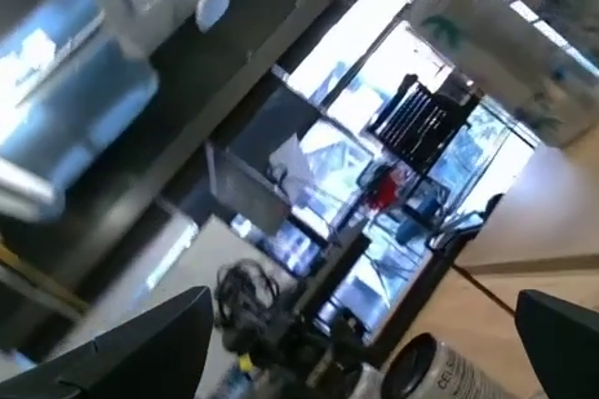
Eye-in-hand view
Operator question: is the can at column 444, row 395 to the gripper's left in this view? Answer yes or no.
No.
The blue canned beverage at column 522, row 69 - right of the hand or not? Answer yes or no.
Yes.
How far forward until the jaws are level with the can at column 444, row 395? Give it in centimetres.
10.0 cm.
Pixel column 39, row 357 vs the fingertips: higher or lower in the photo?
Lower.
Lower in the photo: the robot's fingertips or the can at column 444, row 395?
The can at column 444, row 395.
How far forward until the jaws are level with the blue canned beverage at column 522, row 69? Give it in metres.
0.213 m.
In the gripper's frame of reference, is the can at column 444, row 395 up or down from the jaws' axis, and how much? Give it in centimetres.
Down by 12.0 cm.
